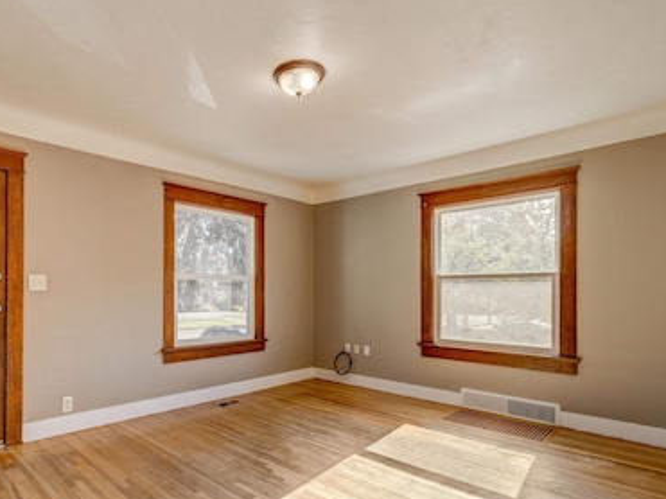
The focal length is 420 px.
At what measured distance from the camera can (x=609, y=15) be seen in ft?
7.89

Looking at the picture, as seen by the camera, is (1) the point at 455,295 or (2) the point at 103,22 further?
(1) the point at 455,295

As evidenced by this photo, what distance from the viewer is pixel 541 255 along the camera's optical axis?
4122 mm

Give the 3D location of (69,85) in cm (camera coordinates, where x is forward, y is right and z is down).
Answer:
(259, -172, -105)

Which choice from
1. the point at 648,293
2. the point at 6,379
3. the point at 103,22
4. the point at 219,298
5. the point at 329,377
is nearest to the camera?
the point at 103,22

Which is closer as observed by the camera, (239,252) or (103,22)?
(103,22)

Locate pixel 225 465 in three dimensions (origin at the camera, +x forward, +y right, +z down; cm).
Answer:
(255, -72, 143)

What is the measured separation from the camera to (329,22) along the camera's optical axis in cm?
225

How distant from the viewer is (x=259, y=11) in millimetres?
2114

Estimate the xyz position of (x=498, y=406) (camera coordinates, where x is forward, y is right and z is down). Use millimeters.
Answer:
(4096, 1497, 1500)

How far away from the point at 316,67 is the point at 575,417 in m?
3.46

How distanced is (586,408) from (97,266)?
4253mm

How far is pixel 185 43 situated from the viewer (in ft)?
7.51

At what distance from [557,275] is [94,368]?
13.3 ft

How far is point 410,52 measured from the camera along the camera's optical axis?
102 inches

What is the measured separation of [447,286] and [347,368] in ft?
5.09

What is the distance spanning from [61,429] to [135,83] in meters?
2.64

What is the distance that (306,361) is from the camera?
210 inches

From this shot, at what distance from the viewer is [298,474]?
2506 mm

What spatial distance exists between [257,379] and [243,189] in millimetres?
2171

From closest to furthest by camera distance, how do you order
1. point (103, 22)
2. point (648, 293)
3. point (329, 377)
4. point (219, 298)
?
point (103, 22) < point (648, 293) < point (219, 298) < point (329, 377)

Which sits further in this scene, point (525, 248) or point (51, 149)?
point (525, 248)

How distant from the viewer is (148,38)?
7.22 feet
